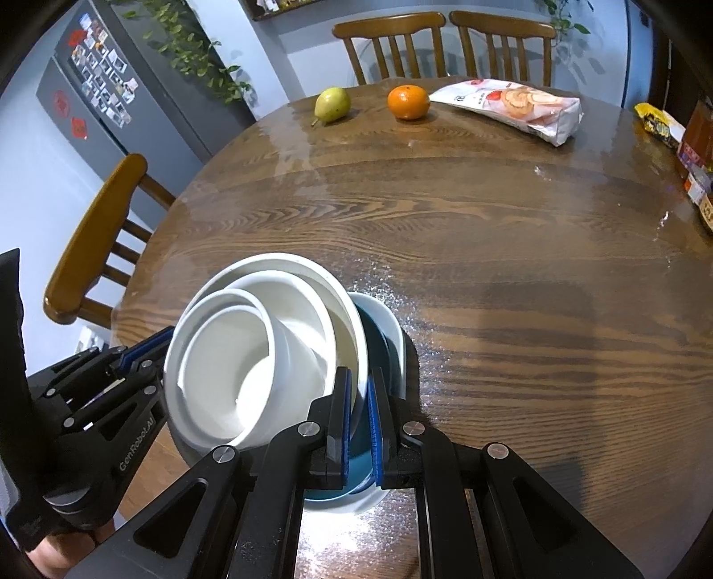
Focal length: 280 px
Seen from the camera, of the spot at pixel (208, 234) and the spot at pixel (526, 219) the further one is the spot at pixel (208, 234).
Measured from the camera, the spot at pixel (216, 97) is 88.5 cm away.
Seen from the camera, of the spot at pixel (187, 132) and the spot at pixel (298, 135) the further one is the spot at pixel (187, 132).
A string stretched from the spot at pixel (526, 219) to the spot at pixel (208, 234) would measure 37.3 cm.
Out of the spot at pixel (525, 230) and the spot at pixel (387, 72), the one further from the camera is the spot at pixel (387, 72).
